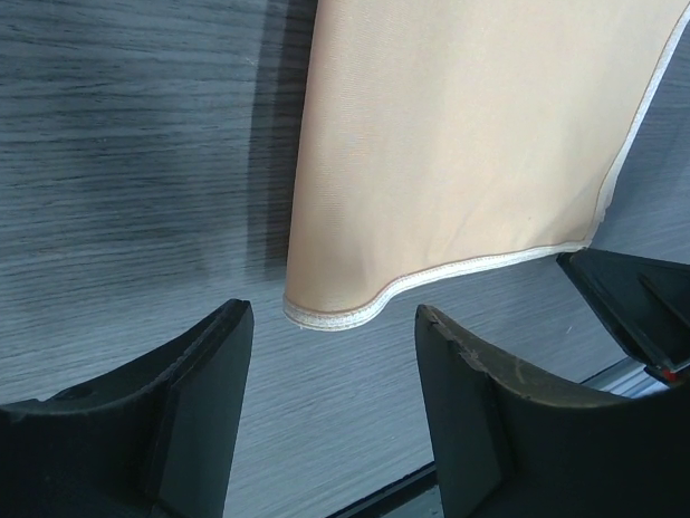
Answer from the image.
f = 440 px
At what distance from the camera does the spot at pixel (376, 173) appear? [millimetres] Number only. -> 171
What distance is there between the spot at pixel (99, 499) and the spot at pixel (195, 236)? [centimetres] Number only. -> 10.1
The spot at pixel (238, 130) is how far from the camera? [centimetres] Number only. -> 14.1
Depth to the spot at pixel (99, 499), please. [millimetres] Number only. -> 60
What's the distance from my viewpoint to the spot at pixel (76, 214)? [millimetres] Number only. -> 126
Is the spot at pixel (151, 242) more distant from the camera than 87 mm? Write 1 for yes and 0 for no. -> 1
